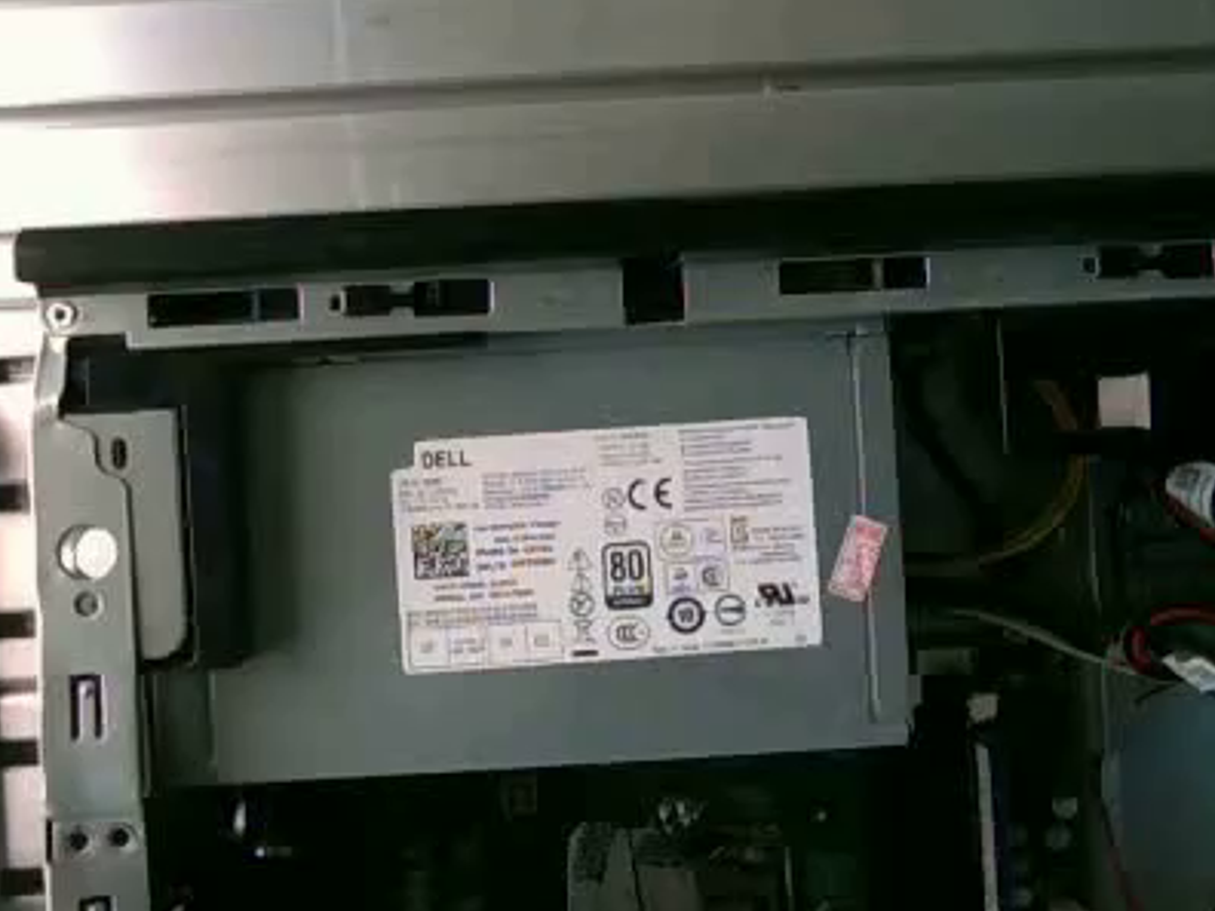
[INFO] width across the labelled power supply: 7.8cm
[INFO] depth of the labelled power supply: 22.5cm
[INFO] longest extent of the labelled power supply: 11.7cm
